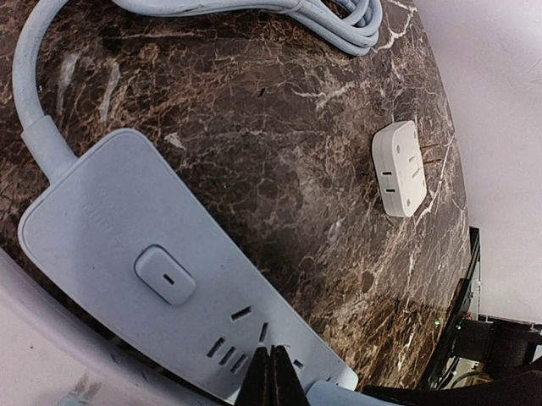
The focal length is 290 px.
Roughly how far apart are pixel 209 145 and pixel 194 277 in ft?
0.182

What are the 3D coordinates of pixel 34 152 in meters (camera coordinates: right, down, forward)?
(-0.062, -0.014, 0.061)

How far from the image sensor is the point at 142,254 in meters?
0.070

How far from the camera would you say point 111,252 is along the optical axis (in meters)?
0.065

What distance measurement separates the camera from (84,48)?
79mm

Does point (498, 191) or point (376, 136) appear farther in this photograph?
point (498, 191)

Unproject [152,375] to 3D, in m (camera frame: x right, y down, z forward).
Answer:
(-0.036, 0.055, 0.077)

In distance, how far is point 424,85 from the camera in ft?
0.861

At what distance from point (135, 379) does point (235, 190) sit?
0.081m

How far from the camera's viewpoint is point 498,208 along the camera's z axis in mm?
410

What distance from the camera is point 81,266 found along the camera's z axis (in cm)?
6.0

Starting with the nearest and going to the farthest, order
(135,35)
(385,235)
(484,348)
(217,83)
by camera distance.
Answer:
(135,35) < (217,83) < (385,235) < (484,348)

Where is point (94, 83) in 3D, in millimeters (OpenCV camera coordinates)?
(-59, -42, 83)

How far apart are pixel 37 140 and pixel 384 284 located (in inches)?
8.86

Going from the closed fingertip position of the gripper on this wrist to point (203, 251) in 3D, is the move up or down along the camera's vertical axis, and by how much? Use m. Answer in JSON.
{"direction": "up", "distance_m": 0.040}

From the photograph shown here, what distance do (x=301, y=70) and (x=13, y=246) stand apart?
0.497 ft

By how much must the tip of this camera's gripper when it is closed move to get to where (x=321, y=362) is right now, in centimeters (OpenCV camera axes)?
(2.4, 1.8, 2.5)

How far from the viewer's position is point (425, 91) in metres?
0.263

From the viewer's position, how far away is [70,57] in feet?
0.250

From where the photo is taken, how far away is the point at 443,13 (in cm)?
28.6

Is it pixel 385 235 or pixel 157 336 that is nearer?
pixel 157 336

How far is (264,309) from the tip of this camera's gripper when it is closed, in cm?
1.8

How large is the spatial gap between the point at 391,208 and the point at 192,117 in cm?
15.1

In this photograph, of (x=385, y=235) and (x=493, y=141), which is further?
(x=493, y=141)

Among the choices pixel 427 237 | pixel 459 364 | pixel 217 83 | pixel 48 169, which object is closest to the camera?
pixel 48 169

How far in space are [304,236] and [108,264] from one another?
102 millimetres

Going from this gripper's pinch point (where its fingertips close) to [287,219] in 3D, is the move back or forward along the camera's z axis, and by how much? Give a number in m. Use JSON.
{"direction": "forward", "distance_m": 0.047}
